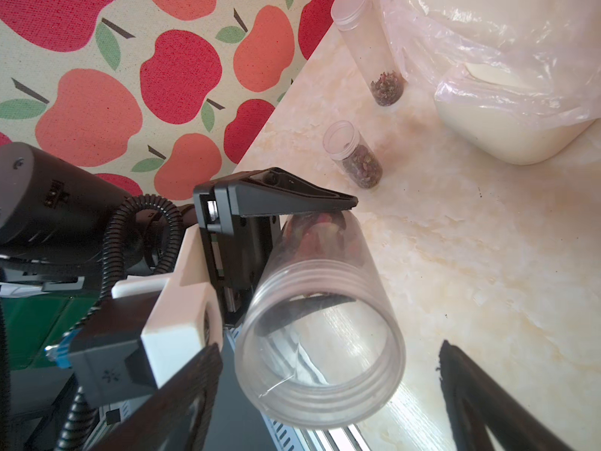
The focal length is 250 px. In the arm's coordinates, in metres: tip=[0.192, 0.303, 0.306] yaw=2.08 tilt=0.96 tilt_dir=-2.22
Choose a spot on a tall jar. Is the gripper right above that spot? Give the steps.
Tall jar: pixel (357, 22)
Going straight down, the gripper lands at: (343, 358)
Offset right in the image ≈ -0.026 m (as if seen from straight overhead; perspective puts the point's pixel right of the landing spot)
Offset up in the image ≈ 0.367 m
Image right, in the arm's axes = (cos(yaw), sin(yaw)) = (cos(2.08), sin(2.08)) = (-0.487, 0.873)
Image up, in the arm's axes = (-sin(yaw), cos(yaw)) = (-0.873, -0.487)
Move = offset right * image right + offset up * image up = -0.026 * (-0.487, 0.873) + 0.367 * (-0.873, -0.487) = (-0.308, -0.201) m
Goal = tip + move = (0.192, 0.303) + (-0.308, -0.201) = (-0.116, 0.102) m
Distance to move = sqrt((-0.308)^2 + (-0.201)^2) = 0.368 m
Lined up (within 0.02 m)? 0.368 >= 0.02, so no
